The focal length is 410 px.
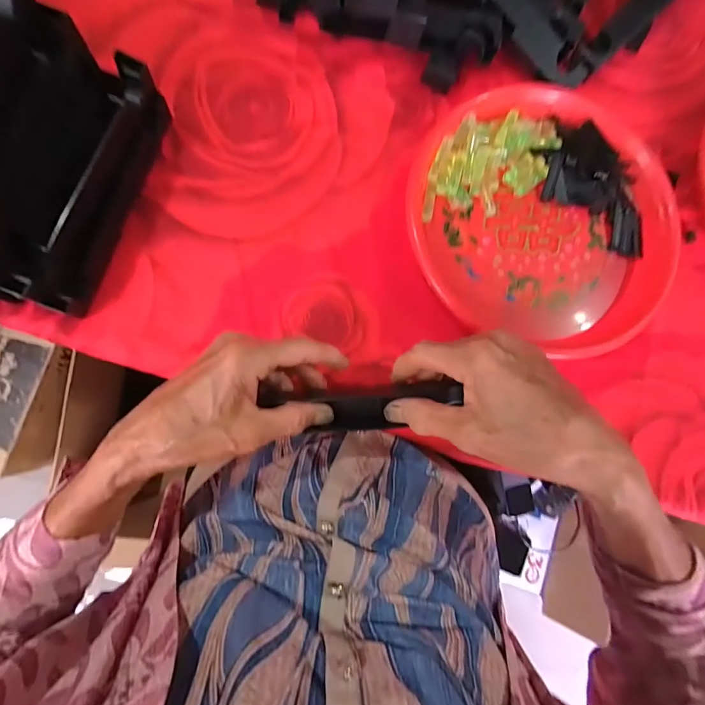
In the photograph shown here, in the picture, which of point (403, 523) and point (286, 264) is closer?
point (403, 523)

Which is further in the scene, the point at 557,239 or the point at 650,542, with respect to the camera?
the point at 557,239

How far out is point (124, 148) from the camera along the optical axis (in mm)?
324

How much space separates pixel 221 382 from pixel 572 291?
32.6cm

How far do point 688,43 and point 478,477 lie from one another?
519 mm

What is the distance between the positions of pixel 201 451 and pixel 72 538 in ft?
0.348

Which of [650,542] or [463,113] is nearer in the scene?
[650,542]

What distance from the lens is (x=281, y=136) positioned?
379 mm

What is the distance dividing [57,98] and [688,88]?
1.894 ft

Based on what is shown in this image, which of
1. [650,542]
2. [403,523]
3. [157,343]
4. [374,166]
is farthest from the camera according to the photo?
[374,166]

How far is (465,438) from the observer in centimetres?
23.2

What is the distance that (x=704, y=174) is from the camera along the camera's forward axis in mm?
394

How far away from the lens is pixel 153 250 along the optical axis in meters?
0.352

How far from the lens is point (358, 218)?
37.4cm

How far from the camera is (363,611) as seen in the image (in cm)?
26.0

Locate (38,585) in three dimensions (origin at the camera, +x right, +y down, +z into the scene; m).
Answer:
(-0.199, 0.147, 0.257)

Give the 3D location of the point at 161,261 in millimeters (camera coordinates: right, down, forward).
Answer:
(-166, -79, 353)

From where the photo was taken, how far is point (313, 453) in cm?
33.8

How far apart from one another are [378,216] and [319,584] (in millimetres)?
300

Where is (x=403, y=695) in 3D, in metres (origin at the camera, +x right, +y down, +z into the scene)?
(0.024, 0.163, 0.194)

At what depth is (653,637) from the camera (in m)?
0.266

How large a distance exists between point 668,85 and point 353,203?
35.7 centimetres

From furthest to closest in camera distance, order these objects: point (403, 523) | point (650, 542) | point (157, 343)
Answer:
point (157, 343)
point (403, 523)
point (650, 542)
